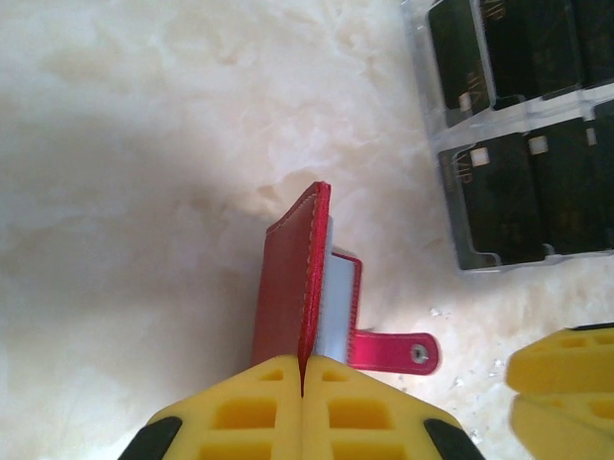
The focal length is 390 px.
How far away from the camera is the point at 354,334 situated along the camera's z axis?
204mm

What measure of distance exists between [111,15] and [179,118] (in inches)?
2.02

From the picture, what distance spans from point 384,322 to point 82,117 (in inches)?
7.52

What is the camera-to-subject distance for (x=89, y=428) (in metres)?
0.15

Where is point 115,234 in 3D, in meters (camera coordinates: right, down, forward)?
(-0.080, 0.002, 0.161)

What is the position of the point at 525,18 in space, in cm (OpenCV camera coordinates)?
(14.4, -13.9, 25.8)

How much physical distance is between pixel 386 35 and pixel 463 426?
0.900 feet

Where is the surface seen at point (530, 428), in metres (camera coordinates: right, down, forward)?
(0.079, 0.070, 0.136)

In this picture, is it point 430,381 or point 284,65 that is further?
point 430,381

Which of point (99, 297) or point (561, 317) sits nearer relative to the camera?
point (99, 297)

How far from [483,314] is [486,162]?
4.43 inches

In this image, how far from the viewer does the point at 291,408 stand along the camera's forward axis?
66mm

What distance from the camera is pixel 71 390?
0.481ft

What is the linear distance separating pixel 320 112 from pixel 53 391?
18.6cm

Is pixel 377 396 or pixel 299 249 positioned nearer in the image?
pixel 377 396

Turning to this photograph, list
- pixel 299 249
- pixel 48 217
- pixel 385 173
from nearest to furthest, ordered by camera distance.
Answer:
1. pixel 299 249
2. pixel 48 217
3. pixel 385 173

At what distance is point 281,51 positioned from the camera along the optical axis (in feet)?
0.71

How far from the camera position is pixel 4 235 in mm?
141

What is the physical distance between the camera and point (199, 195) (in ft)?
0.60

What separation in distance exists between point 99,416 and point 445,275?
8.68 inches

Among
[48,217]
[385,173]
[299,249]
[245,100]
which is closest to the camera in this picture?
[299,249]

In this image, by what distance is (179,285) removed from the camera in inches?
6.83

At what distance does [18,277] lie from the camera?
141 mm
